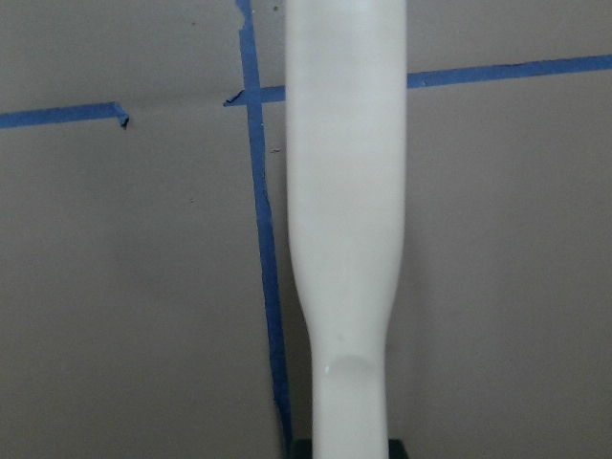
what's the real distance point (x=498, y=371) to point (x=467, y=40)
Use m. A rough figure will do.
Around 0.22 meters, point to point.
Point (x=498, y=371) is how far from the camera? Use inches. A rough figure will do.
Point (x=498, y=371) sits about 11 inches away.
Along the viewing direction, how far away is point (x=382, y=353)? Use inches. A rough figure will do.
I'd say 5 inches.
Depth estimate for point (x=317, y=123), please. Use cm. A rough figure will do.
Somewhere near 13 centimeters.
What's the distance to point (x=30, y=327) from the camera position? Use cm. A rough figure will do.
28 centimeters.
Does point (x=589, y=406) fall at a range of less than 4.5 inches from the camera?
No.
